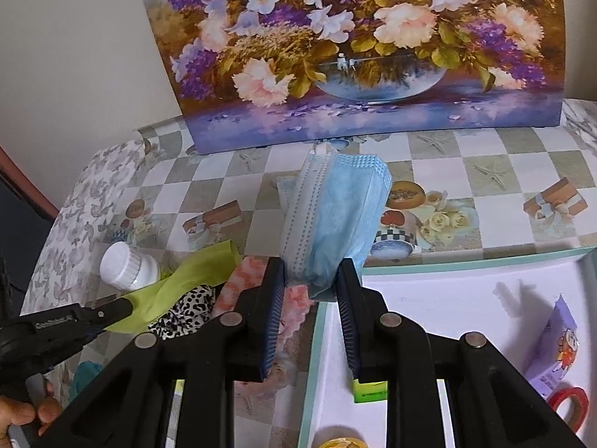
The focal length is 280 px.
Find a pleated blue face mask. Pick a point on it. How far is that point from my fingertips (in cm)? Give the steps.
Where the fingertips would meet: at (308, 268), depth ≈ 12.9 cm
Pleated blue face mask: at (338, 195), depth ≈ 12.3 cm
Forward = object depth - fingertip depth = 12.3 - 12.9 = -0.6 cm
Right of the fingertips ≈ 1.3 cm
Down from the fingertips ≈ -3.4 cm
Distance = sqrt(forward^2 + right^2 + down^2) = sqrt((-0.6)^2 + 1.3^2 + (-3.4)^2) = 3.7 cm
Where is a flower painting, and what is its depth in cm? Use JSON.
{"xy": [313, 2], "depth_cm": 28.7}
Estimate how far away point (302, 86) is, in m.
0.358
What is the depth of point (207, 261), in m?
0.253
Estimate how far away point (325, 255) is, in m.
0.114
